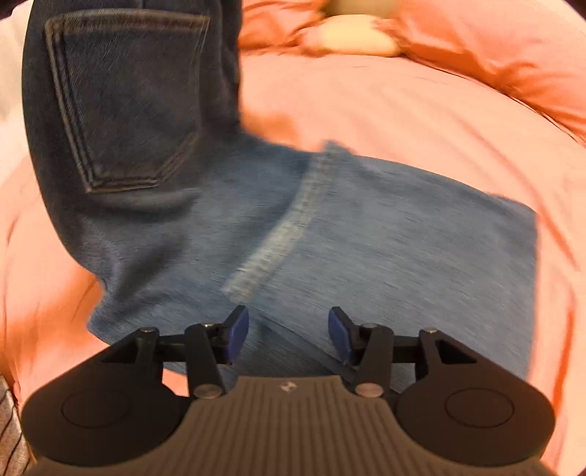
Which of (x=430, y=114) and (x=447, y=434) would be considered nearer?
(x=447, y=434)

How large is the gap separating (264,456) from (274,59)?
729mm

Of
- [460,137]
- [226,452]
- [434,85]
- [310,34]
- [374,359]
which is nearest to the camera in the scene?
[226,452]

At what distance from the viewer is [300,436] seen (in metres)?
0.043

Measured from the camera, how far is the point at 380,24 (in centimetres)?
48.5

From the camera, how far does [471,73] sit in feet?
1.344

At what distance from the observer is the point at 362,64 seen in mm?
488

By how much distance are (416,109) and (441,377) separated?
446mm

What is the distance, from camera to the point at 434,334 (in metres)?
0.083

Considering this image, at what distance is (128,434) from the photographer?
37 millimetres

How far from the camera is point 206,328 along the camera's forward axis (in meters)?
0.092

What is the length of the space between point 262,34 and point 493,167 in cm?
64.1

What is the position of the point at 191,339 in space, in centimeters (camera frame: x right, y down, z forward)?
(-3.4, 3.0, 8.1)

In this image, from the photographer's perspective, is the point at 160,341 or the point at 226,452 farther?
the point at 160,341

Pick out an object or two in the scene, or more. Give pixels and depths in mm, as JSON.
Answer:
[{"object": "bed", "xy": [421, 110], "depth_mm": 373}]

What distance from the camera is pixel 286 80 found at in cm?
48.1

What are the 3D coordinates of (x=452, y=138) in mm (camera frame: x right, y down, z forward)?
(233, -163, 330)

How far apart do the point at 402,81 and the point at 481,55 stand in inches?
8.51
